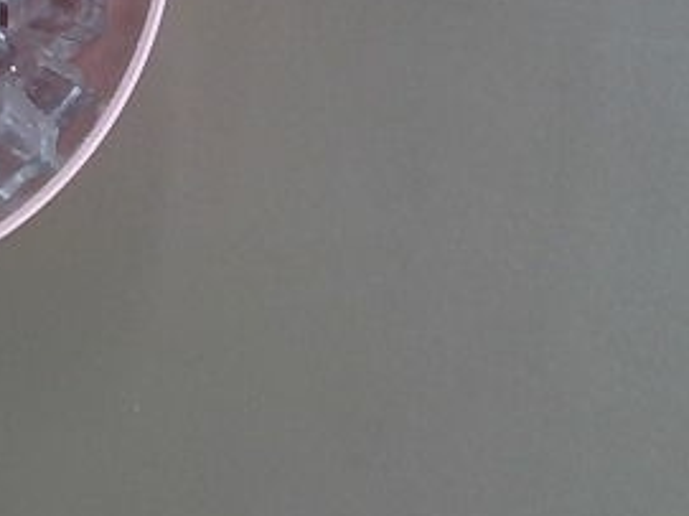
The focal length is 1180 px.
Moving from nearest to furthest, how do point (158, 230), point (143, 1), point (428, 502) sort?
1. point (143, 1)
2. point (158, 230)
3. point (428, 502)

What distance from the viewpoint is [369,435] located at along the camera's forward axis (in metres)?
0.411

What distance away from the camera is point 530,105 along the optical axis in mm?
407

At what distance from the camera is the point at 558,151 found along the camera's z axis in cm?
41.1

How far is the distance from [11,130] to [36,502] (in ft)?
0.483

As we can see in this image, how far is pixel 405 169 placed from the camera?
40.3cm

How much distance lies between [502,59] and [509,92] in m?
0.011

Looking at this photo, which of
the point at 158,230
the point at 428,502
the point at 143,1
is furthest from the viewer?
the point at 428,502

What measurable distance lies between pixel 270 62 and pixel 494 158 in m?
0.082

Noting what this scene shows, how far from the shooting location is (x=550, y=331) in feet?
1.370

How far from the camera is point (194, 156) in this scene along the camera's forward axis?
390 millimetres

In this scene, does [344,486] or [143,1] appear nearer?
[143,1]

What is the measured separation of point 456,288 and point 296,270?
0.179 ft

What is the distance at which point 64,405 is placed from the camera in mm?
393

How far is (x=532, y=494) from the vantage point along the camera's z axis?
0.423 meters

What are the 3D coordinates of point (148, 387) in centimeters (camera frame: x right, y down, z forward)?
(-6.6, 4.4, 39.7)

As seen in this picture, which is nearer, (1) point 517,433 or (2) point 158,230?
(2) point 158,230

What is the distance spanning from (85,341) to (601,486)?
18.2 cm

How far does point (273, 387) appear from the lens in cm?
40.4

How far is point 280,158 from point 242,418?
0.089 metres

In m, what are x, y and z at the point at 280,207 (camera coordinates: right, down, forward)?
(-0.021, -0.017, 0.397)

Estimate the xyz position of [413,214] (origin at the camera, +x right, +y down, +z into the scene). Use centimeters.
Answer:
(2.3, -1.5, 40.5)
